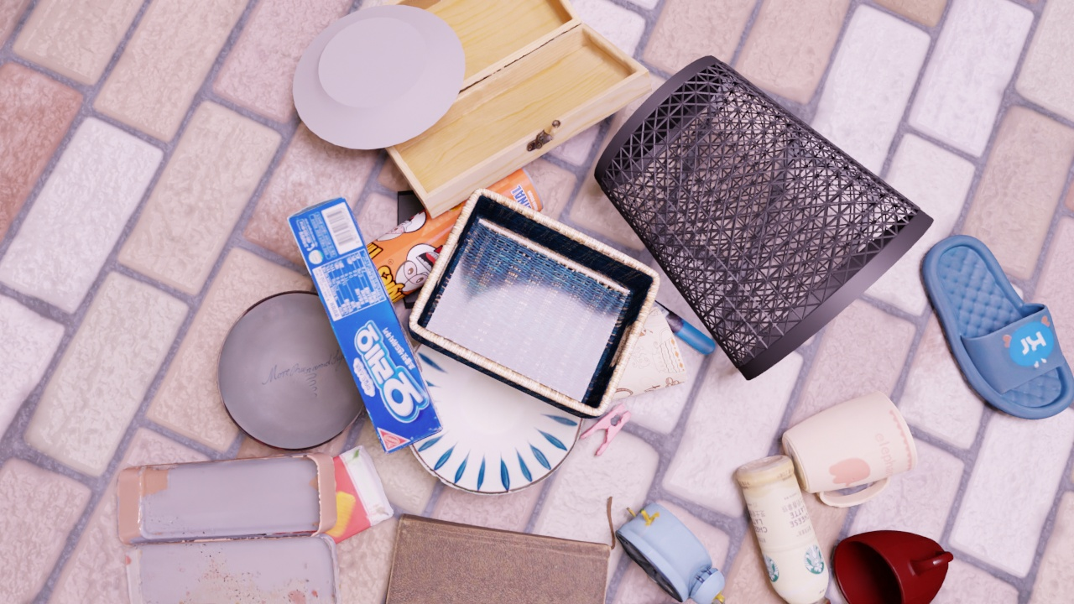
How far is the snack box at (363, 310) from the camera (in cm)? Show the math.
Edge pixels: (314, 205), (416, 442)
Real size across the line of sight ~ 23.1 cm
Apparent size = sqrt((416 - 314)**2 + (442 - 205)**2) = 258 px
Focal length ~ 770 px
Distance from the camera = focal length * real size / apparent size = 770 * 23.1 / 258 = 68.9 cm
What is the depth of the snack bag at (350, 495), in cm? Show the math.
Edge pixels: (326, 456), (358, 533)
Real size across the line of sight ~ 8.1 cm
Apparent size = sqrt((358 - 326)**2 + (533 - 456)**2) = 83 px
Distance from the camera = focal length * real size / apparent size = 770 * 8.1 / 83 = 75.1 cm
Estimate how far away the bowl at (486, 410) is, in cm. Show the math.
Edge pixels: (416, 352), (579, 428)
Real size across the line of sight ~ 17.6 cm
Apparent size = sqrt((579 - 416)**2 + (428 - 352)**2) = 180 px
Distance from the camera = focal length * real size / apparent size = 770 * 17.6 / 180 = 75.3 cm
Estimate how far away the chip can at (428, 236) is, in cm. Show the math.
Edge pixels: (380, 275), (530, 178)
Real size across the line of sight ~ 17.7 cm
Apparent size = sqrt((530 - 380)**2 + (275 - 178)**2) = 179 px
Distance from the camera = focal length * real size / apparent size = 770 * 17.7 / 179 = 76.1 cm
